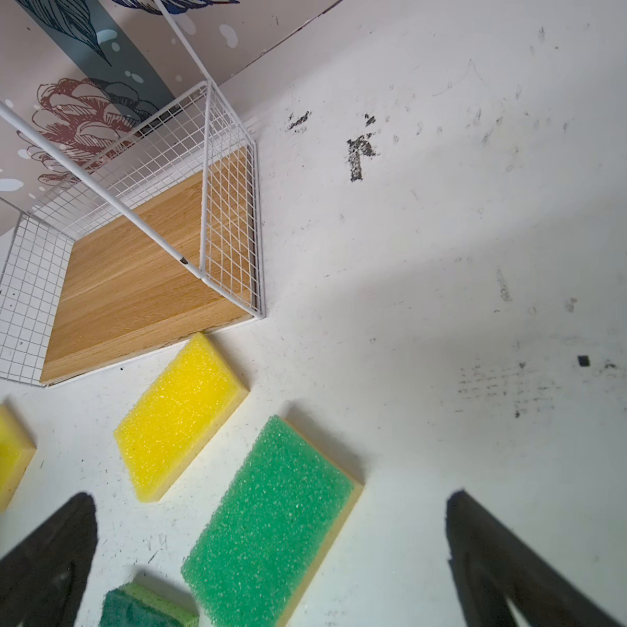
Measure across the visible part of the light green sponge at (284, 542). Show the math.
True size ≈ 7.2 cm
Edge pixels: (219, 505), (320, 564)
Apparent size = √((320 - 219)² + (564 - 505)²) = 117 px
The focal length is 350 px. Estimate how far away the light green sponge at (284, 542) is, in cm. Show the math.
Depth = focal length · true size / apparent size = 350 · 7.2 / 117 = 21.5 cm
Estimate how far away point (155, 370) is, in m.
0.34
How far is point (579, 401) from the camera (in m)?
0.18
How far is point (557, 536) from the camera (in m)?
0.17
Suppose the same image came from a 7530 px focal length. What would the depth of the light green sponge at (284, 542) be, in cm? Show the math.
Depth = focal length · true size / apparent size = 7530 · 7.2 / 117 = 463.4 cm
